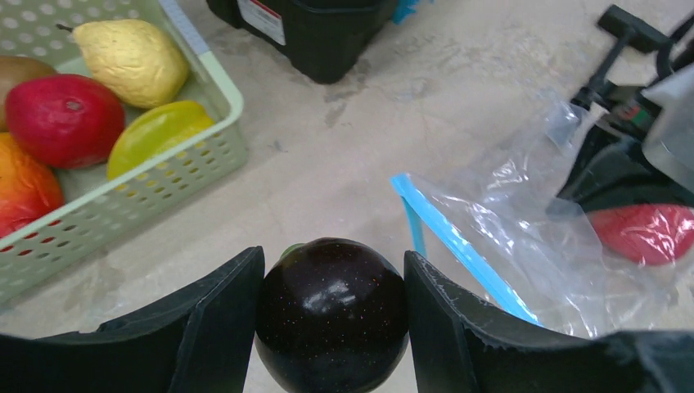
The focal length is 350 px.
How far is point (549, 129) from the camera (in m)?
0.367
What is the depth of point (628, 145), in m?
0.188
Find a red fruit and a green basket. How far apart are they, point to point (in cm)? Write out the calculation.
Red fruit: at (64, 110), depth ≈ 25.4 cm
Green basket: at (109, 206), depth ≈ 24.9 cm
Offset across the image ≈ 7.9 cm
Depth offset = 25.4 − 24.9 = 0.5 cm
Distance = √(offset across the image² + depth offset²) = √(7.9² + 0.5²) = 7.9 cm
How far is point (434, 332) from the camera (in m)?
0.096
